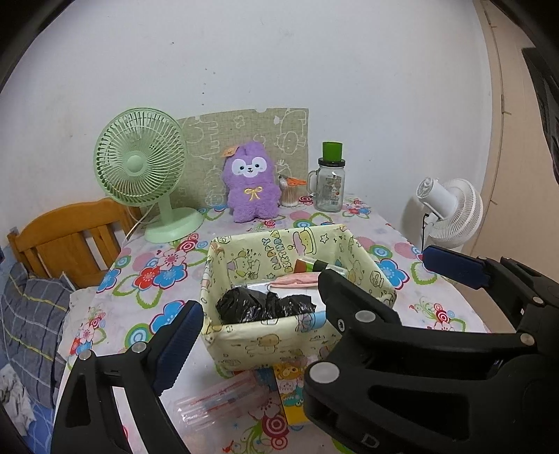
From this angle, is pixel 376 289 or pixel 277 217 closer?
pixel 376 289

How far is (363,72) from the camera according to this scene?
48.3 cm

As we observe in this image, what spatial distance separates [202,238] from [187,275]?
129 millimetres

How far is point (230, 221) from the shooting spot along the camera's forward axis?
545 millimetres

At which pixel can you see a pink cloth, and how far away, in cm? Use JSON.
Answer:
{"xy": [297, 281], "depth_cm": 26.0}

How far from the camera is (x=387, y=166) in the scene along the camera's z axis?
2.229ft

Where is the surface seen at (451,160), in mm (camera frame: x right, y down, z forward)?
(781, -384, 706)

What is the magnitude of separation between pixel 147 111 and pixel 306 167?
1.577 feet

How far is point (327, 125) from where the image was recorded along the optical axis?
57.4 cm

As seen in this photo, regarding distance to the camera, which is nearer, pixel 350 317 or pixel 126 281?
pixel 350 317

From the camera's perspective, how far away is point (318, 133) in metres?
0.583

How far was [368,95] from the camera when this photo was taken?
1.743 feet

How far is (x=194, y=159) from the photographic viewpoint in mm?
553

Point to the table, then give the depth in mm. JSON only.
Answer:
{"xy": [139, 307], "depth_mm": 297}

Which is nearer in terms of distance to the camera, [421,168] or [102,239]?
[102,239]

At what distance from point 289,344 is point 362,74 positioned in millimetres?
744

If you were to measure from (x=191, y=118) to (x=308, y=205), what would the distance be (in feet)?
1.384

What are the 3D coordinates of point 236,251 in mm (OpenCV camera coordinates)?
(-63, 10, 294)

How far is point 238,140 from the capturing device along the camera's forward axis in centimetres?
55.3

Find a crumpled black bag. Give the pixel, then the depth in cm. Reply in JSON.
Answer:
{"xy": [265, 306], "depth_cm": 22.3}
